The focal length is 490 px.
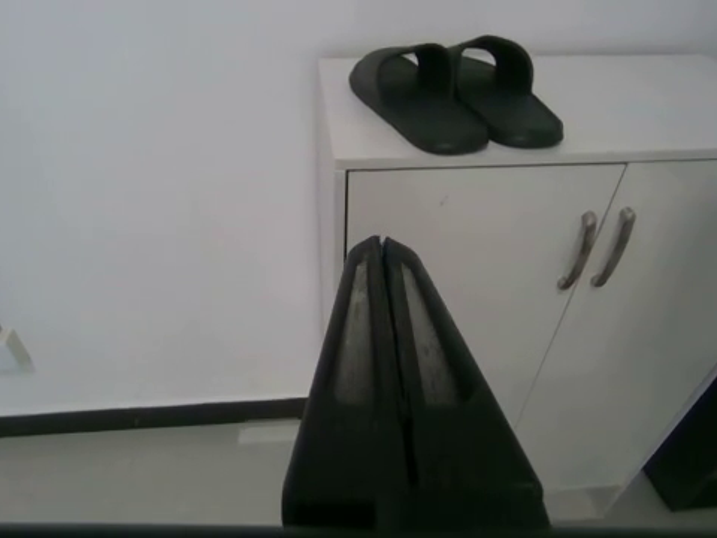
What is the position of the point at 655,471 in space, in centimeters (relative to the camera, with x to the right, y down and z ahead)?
(51.8, 35.5, 86.3)

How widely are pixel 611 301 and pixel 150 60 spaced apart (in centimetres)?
54.3

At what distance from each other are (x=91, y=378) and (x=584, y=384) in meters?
0.753

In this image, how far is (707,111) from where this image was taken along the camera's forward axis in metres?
0.457

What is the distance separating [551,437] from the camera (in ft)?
2.104

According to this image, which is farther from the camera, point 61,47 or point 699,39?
point 699,39

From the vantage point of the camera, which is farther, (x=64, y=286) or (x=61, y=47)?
(x=64, y=286)

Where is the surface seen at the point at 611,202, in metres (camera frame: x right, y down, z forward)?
(0.208, -0.055, 0.410)

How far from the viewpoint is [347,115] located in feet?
1.304

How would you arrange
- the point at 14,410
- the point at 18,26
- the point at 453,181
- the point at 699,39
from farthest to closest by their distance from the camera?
1. the point at 14,410
2. the point at 699,39
3. the point at 18,26
4. the point at 453,181

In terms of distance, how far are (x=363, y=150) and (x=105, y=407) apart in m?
0.756

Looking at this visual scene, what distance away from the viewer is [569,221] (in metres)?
0.415

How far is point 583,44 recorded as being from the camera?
0.593 meters

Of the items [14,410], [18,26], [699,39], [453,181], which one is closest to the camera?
[453,181]

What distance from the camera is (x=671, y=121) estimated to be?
43.0 centimetres

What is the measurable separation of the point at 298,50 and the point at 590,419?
0.569 meters

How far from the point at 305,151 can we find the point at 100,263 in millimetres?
330

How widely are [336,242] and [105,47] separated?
14.14 inches

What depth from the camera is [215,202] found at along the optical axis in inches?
25.04

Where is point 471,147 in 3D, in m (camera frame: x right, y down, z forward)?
(0.081, -0.088, 0.358)

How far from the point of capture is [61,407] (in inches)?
33.03

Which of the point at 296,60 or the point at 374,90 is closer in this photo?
the point at 374,90

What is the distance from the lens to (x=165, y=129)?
57.1cm
